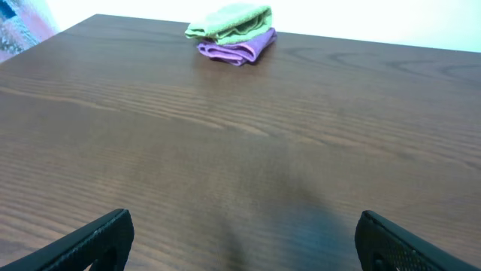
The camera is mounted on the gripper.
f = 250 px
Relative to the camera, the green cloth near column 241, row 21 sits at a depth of 440 millimeters.
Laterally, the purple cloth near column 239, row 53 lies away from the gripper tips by 6 millimeters to the left.
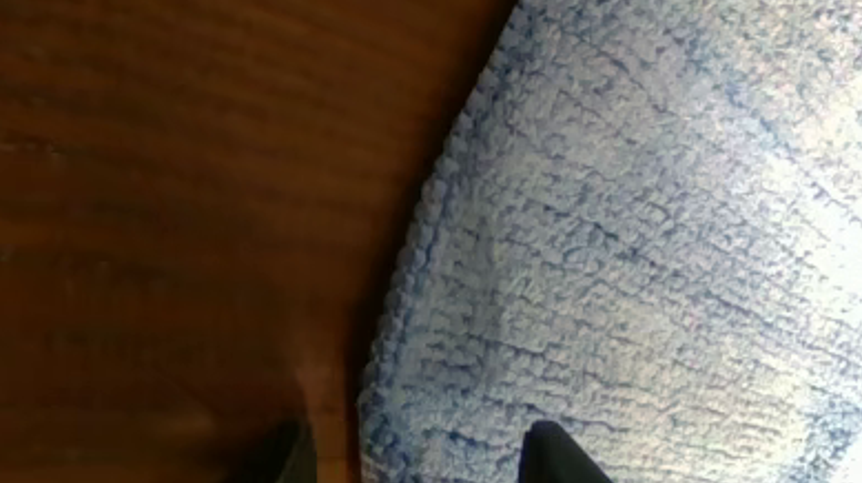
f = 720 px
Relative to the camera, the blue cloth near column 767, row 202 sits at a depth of 137 millimeters.
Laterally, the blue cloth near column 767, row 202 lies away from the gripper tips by 69 millimeters to the right.
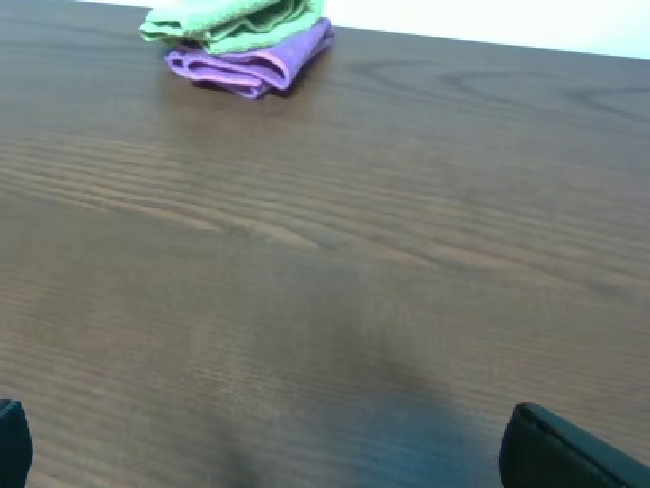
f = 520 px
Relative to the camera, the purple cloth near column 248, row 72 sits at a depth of 439 millimeters.
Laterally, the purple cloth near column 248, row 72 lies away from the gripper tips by 11 millimeters to the left.
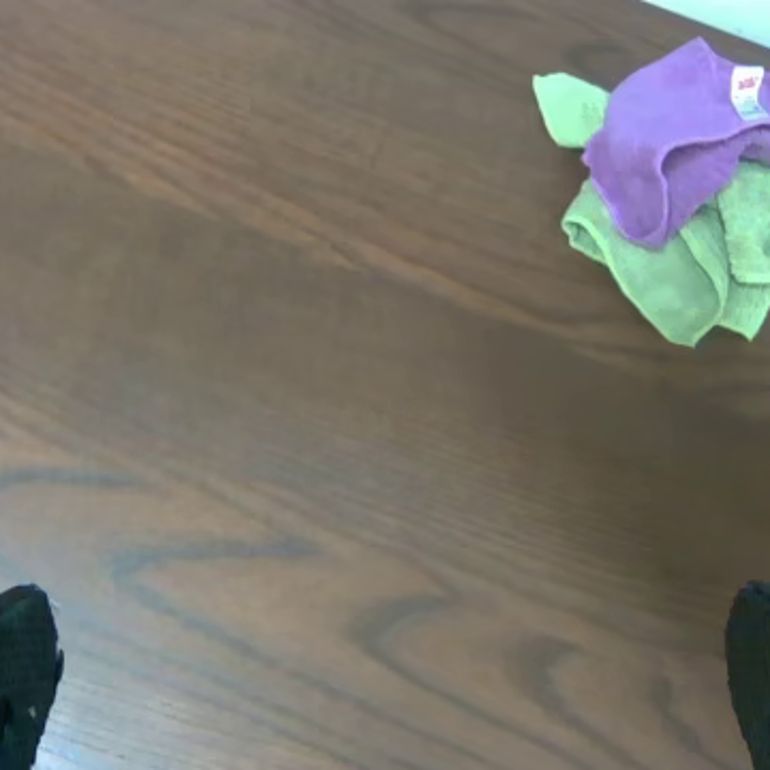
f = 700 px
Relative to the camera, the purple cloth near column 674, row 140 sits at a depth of 429 millimeters.
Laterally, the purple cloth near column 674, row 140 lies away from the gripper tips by 180 millimeters to the right.
